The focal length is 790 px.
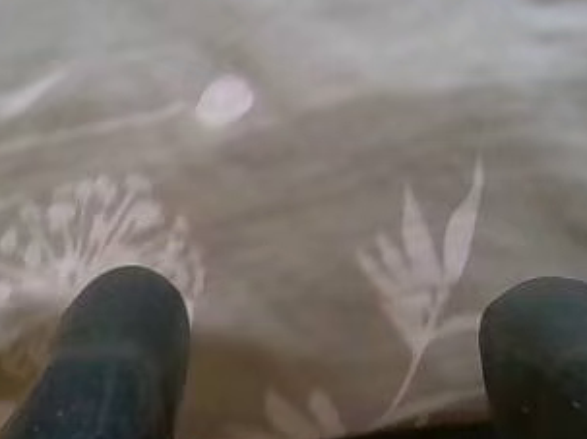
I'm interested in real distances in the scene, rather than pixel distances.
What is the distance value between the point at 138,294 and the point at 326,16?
223 millimetres

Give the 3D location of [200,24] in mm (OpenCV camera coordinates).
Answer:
(-36, -73, 302)

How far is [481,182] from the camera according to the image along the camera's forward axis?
11.08 inches

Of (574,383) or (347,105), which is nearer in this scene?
(574,383)

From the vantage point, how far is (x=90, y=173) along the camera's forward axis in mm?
290

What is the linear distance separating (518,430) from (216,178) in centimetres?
20.7

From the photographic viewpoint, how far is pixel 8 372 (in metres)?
0.290

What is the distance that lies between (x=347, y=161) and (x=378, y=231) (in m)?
0.027

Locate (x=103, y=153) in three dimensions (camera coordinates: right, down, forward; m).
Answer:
(-0.071, -0.024, 0.291)

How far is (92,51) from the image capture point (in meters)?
0.302

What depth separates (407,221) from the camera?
0.922 feet

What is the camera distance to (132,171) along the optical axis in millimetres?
289

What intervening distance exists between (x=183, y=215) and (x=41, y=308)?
0.202ft

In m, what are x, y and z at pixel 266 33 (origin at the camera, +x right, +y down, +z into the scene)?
(-0.011, -0.069, 0.299)

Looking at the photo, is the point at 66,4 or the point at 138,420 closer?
the point at 138,420

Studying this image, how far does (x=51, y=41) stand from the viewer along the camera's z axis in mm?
303

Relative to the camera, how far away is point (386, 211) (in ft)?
0.924

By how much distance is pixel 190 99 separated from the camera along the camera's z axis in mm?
294

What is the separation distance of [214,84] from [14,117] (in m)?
0.076

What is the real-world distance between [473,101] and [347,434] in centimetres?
13.3
